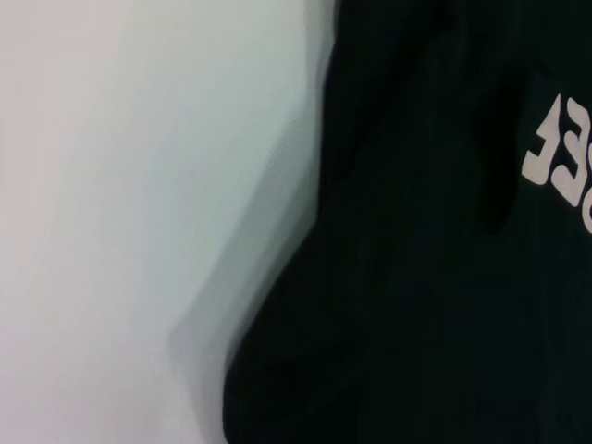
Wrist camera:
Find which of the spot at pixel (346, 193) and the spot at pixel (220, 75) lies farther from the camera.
The spot at pixel (346, 193)
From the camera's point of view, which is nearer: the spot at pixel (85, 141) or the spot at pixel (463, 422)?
The spot at pixel (85, 141)
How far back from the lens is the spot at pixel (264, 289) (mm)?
168 millimetres
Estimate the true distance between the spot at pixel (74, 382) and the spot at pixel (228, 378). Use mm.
44 millimetres
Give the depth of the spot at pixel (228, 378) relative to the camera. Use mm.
161 millimetres
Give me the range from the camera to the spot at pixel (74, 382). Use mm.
132 millimetres
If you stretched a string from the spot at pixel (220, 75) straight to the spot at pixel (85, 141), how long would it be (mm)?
43 millimetres
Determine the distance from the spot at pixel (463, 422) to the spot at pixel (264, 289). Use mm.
120 millimetres
